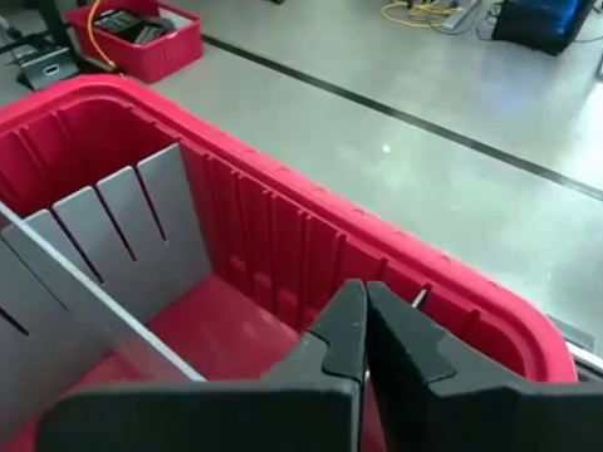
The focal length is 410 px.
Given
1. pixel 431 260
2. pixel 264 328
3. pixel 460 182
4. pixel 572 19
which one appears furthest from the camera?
pixel 572 19

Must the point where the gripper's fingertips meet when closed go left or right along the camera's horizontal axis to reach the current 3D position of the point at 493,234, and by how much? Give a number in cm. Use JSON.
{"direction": "right", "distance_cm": 74.2}

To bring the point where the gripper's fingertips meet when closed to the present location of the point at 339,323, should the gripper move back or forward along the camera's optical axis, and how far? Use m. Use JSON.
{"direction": "back", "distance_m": 0.030}

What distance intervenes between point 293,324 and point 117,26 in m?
2.256

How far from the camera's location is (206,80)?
215.8 cm

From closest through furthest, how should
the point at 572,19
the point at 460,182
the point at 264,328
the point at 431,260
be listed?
the point at 431,260 < the point at 264,328 < the point at 460,182 < the point at 572,19

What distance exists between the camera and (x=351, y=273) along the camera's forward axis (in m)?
0.296

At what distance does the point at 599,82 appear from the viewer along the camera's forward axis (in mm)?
2371

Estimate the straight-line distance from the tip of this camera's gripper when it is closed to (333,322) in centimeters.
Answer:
3.1

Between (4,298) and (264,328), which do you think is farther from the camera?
(264,328)

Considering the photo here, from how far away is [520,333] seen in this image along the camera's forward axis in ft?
0.721

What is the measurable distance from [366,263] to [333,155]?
1587mm

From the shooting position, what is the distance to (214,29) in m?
2.528

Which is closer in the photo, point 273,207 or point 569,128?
point 273,207

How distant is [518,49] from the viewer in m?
2.585

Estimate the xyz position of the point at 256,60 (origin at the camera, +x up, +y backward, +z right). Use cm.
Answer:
(93.7, -233.4, -24.9)

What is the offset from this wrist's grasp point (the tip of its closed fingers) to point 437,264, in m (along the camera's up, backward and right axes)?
(-0.005, -0.140, 0.067)

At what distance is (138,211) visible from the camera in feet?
1.131

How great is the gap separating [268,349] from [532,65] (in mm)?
2778

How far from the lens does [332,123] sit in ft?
6.456

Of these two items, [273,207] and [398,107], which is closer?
[273,207]

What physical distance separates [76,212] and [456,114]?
2.107m

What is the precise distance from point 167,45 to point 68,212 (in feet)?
6.777

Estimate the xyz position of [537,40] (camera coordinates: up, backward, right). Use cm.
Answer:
(122.4, -257.9, 155.4)

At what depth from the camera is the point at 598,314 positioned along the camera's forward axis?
1.338m

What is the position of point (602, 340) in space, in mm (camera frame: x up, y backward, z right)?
(-379, -1271, 991)

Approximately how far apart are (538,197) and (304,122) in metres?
1.112
